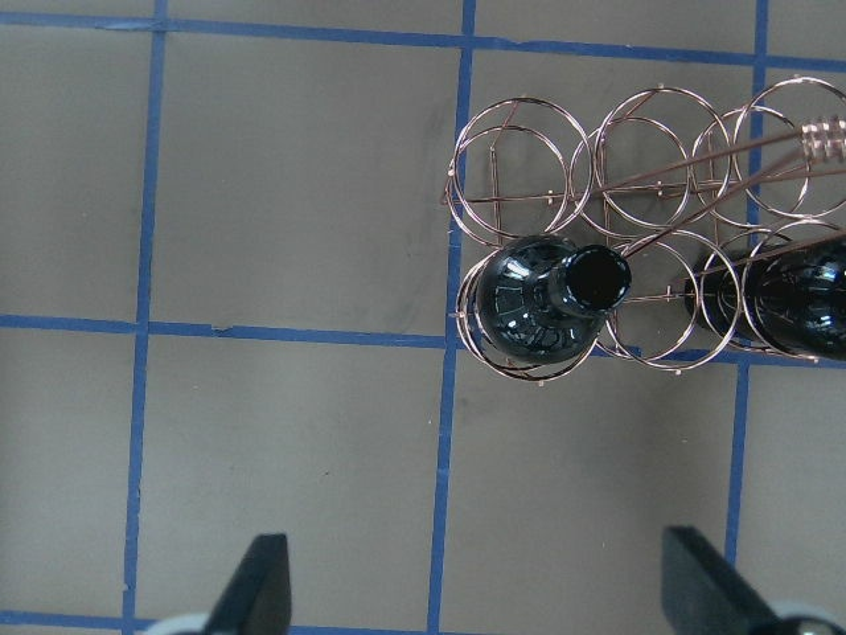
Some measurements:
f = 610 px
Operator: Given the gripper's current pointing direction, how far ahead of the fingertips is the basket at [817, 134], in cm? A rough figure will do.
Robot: 3 centimeters
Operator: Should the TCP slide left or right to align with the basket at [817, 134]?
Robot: right
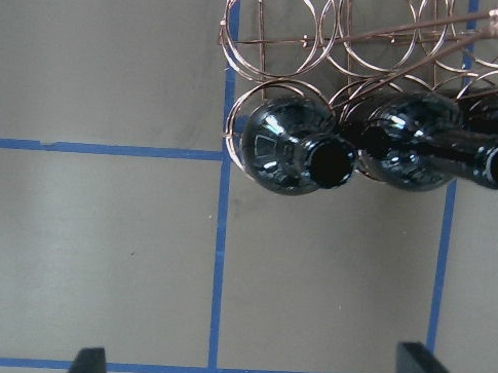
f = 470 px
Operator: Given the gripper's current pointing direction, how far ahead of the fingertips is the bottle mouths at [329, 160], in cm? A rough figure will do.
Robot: 9 centimeters
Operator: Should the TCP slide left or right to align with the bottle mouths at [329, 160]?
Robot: right
